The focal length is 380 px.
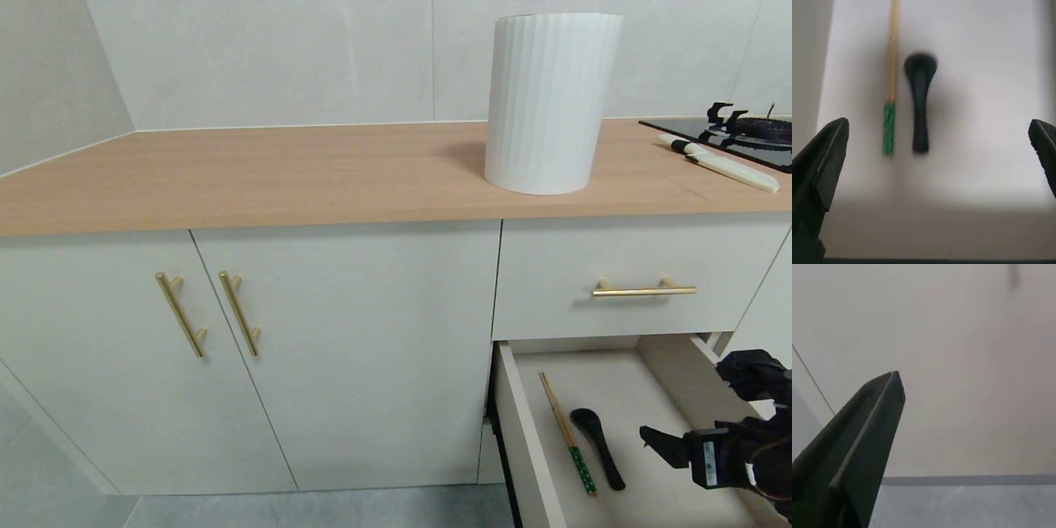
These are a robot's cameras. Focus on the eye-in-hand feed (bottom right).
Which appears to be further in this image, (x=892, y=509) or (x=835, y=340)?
(x=892, y=509)

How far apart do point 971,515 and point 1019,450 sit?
0.240m

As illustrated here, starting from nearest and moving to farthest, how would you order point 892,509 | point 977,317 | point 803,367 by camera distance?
point 977,317
point 803,367
point 892,509

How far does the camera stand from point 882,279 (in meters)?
0.520

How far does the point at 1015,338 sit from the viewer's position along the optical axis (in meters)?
0.533

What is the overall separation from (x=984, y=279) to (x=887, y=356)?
20.5cm

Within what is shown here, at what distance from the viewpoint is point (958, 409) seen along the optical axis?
0.664 meters

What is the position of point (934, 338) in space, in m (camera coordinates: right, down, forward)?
(0.016, -0.085, 0.568)

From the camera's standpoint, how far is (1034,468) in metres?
0.748

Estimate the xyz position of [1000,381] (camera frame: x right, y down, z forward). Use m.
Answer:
(0.121, -0.024, 0.597)

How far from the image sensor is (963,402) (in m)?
0.650

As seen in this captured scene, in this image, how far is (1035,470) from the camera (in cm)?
74.7

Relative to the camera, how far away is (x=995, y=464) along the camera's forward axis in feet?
2.489

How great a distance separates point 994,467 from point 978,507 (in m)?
0.154

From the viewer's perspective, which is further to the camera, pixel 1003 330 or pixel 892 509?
pixel 892 509

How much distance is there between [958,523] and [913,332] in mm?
491

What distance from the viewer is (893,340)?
58.9 centimetres

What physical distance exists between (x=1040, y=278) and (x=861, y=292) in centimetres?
23.9

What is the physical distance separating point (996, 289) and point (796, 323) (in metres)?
0.300

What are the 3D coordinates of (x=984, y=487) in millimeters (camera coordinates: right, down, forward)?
(142, 218, 896)

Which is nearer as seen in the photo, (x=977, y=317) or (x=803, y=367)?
(x=977, y=317)

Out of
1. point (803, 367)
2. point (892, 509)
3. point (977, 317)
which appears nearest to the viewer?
point (977, 317)

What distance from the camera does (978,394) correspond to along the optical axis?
629mm
